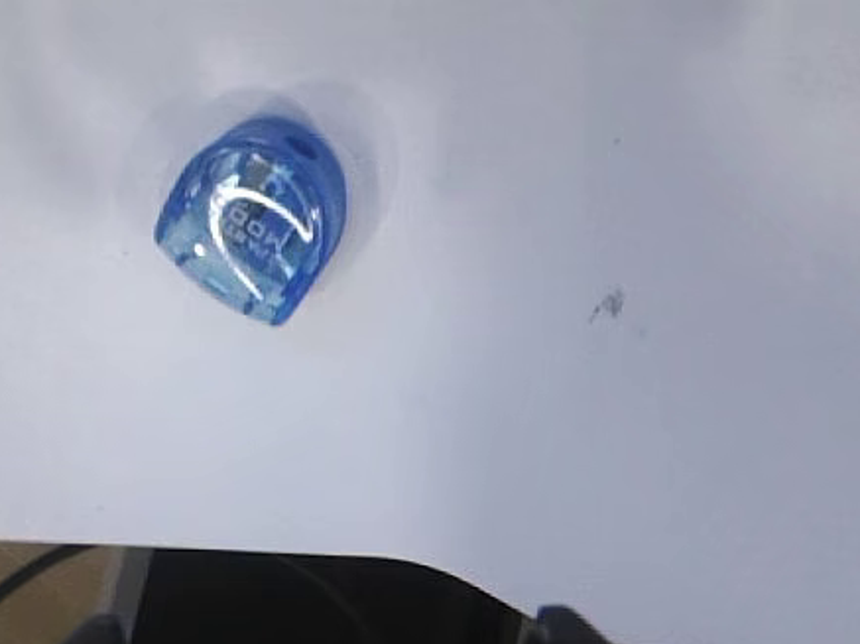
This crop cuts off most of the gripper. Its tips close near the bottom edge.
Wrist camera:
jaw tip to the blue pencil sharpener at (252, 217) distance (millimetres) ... 110
